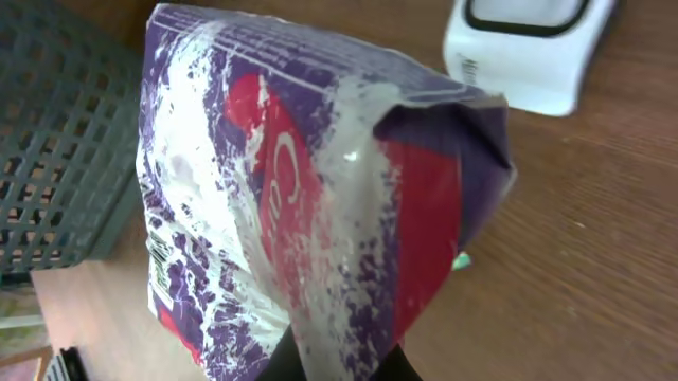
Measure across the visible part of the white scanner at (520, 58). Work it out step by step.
True span ≈ 8.9 cm
Endpoints: (443, 58), (590, 58)
Span in the image = 590 - 443 = 147 px
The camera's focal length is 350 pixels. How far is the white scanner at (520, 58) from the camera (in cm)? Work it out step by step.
Distance = focal length × true span / span in the image = 350 × 8.9 / 147 = 21.2 cm
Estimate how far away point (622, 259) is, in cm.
20.9
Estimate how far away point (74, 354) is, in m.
0.57
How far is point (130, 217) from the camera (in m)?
0.56
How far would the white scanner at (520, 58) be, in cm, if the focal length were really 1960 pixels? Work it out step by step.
Distance = focal length × true span / span in the image = 1960 × 8.9 / 147 = 118.7 cm
